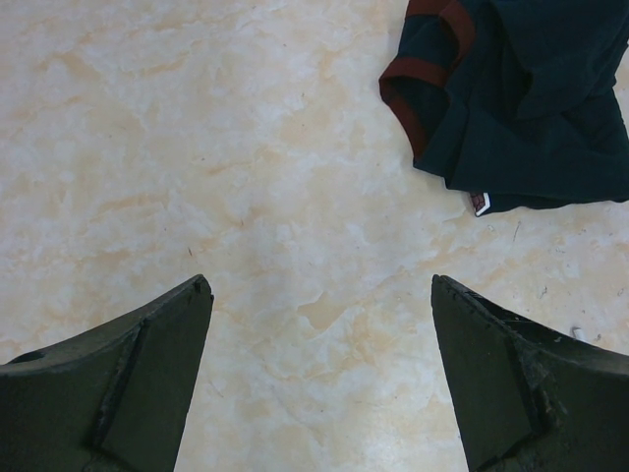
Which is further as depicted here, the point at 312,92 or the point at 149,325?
the point at 312,92

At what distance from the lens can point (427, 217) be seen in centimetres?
34.4

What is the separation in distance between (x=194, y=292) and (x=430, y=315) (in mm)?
246

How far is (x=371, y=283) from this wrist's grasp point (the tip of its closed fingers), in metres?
0.196

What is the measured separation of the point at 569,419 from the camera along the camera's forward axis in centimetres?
6.6

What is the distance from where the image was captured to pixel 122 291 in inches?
14.17

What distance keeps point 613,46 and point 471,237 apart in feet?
0.582

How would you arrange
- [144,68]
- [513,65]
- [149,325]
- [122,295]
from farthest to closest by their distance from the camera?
1. [144,68]
2. [122,295]
3. [513,65]
4. [149,325]

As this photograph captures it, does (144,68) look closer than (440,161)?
No

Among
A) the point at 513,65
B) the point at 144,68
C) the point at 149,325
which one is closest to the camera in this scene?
the point at 149,325

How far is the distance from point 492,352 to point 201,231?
311 millimetres

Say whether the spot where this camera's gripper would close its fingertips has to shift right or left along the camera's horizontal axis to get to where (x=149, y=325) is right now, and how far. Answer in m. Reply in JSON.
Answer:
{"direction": "left", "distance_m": 0.044}

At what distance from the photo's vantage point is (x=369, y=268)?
0.341 meters

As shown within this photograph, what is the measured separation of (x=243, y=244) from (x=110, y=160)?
0.549 feet

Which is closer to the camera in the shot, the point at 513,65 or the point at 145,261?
the point at 513,65

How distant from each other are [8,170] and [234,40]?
0.272 meters

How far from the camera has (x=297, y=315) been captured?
1.114ft

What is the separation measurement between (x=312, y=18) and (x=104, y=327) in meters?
0.391

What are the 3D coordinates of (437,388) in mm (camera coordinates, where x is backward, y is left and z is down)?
(-317, -98, 126)

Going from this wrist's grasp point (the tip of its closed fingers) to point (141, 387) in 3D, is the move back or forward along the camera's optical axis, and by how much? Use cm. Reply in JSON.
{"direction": "back", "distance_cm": 5.7}

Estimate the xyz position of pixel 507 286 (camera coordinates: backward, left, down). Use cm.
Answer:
(-32.6, -16.1, 4.3)

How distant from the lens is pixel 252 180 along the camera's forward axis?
1.205ft

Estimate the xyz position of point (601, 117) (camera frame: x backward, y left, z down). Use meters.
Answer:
(-0.322, -0.239, -0.101)

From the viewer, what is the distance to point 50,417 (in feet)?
0.204

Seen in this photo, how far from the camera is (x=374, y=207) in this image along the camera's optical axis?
0.350 meters

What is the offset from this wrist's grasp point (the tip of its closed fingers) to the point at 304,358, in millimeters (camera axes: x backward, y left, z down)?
(-183, 14, 86)

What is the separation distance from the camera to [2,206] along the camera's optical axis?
39.0cm
